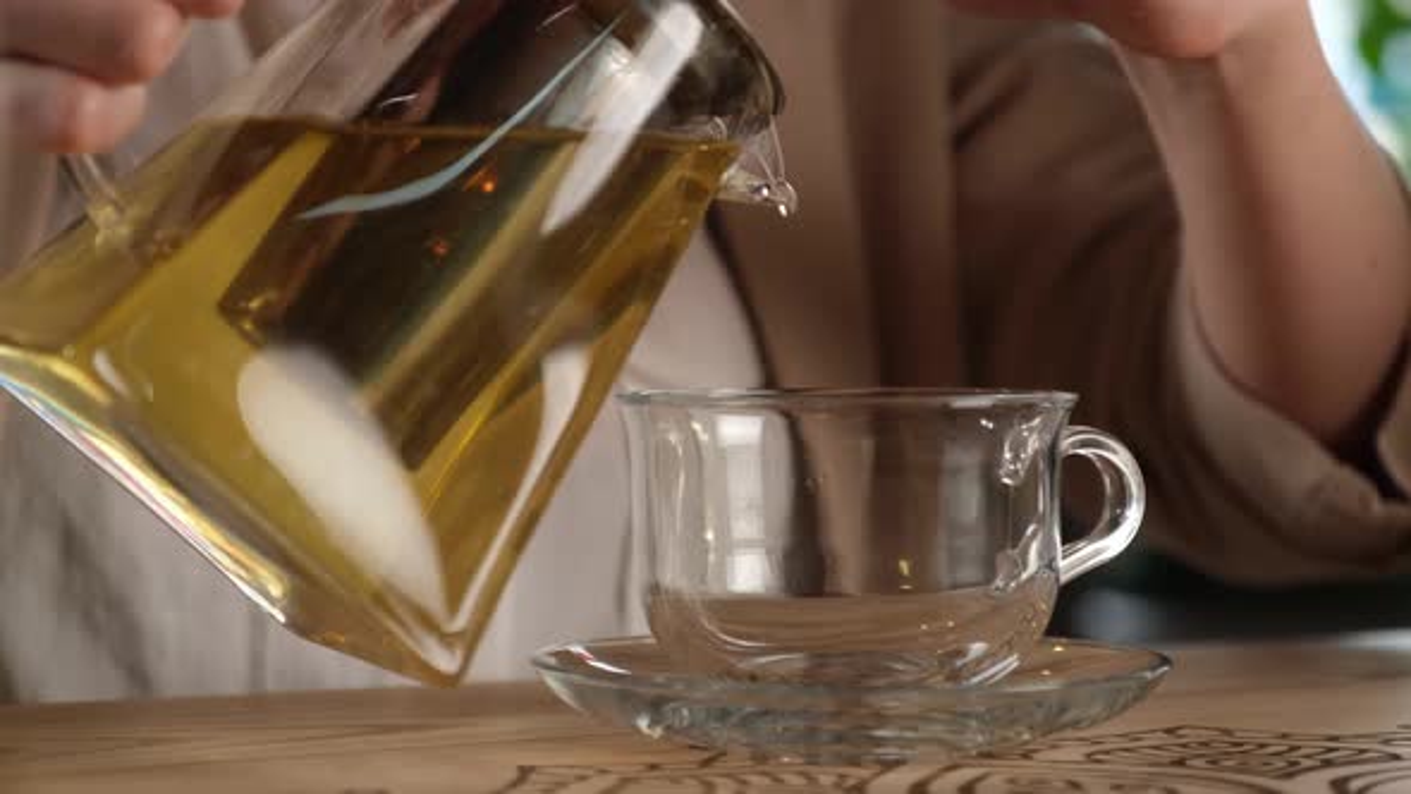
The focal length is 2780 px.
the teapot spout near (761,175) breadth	0.7 inches
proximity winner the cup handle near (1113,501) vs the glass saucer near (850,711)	the glass saucer
